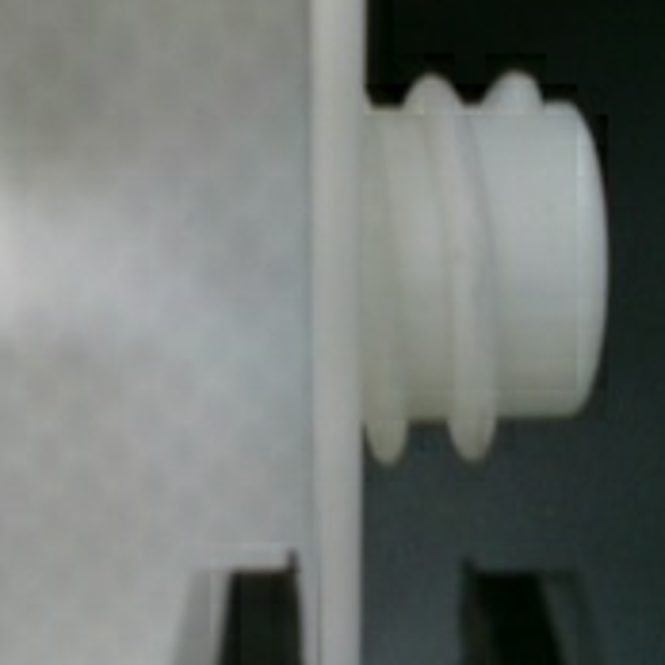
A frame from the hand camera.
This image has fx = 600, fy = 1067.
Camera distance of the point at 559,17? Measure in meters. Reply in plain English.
The z-distance from the camera to the point at 559,17 is 0.094m.
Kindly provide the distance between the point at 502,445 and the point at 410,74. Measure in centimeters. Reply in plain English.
Between the point at 502,445 and the point at 410,74, the distance is 4.2cm.
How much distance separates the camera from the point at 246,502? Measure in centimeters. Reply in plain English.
The camera sees the point at 246,502 at a depth of 10.7cm.
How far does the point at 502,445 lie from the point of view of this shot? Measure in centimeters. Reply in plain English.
The point at 502,445 has a depth from the camera of 10.9cm.
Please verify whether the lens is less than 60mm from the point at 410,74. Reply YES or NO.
NO.
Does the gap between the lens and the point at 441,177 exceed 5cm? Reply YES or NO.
YES.
